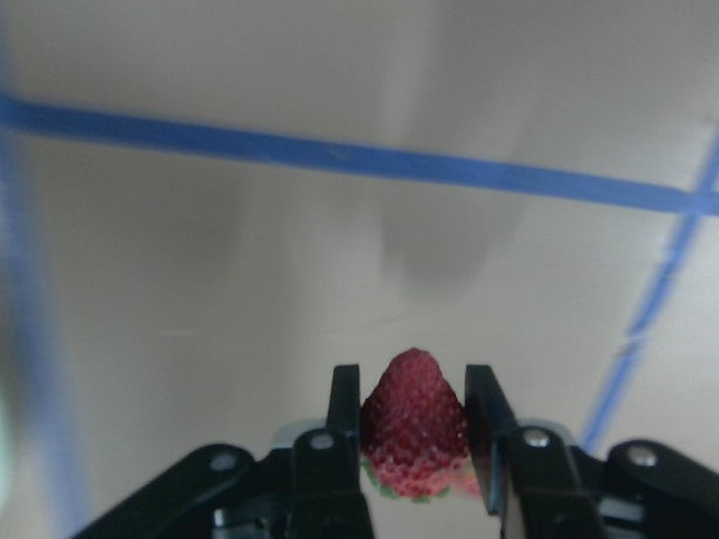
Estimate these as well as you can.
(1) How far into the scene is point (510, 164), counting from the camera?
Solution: Somewhere near 17 centimeters.
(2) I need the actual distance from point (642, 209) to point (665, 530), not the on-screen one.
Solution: That's roughly 11 centimeters.
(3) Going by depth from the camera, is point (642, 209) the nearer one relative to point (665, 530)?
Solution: No.
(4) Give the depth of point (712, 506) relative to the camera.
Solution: It's roughly 9 centimeters from the lens.
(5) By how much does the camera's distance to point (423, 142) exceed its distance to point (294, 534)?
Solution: Roughly 8 centimeters farther from the camera.
